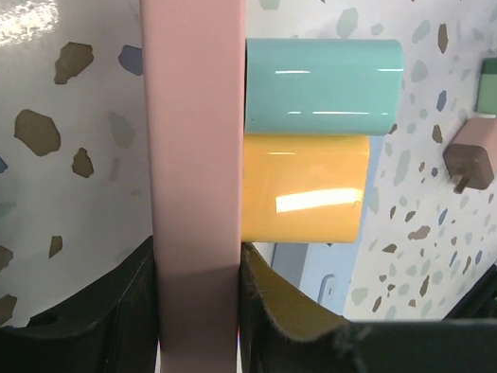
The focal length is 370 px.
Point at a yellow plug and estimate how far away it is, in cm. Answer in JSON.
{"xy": [304, 189], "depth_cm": 12.4}
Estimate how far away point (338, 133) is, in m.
0.117
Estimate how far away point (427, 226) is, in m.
0.311
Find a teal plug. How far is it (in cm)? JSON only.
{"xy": [324, 84], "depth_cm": 10.9}
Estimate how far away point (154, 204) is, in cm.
10.7
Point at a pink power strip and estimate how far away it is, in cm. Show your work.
Position in the image: (192, 140)
Edge pixels: (150, 178), (240, 178)
Size in pixels = 240 - 150 = 90 px
Physical size ≈ 2.5 cm
Depth = focal length × physical size / size in pixels = 370 × 2.5 / 90 = 10.3 cm
